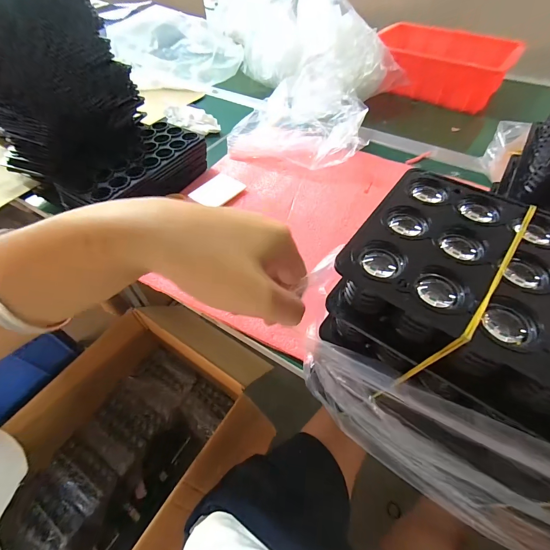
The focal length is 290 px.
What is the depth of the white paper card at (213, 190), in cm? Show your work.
Edge pixels: (187, 196), (246, 186)
Actual span ≈ 8.8 cm
Span in pixels = sqrt((246 - 187)^2 + (196 - 186)^2) = 60 px
Depth = focal length * actual span / span in pixels = 290 * 8.8 / 60 = 42.5 cm
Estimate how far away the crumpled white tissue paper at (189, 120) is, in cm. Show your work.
Edge pixels: (165, 110), (220, 129)
Actual span ≈ 11.0 cm
Span in pixels = sqrt((220 - 165)^2 + (129 - 110)^2) = 58 px
Depth = focal length * actual span / span in pixels = 290 * 11.0 / 58 = 55.0 cm
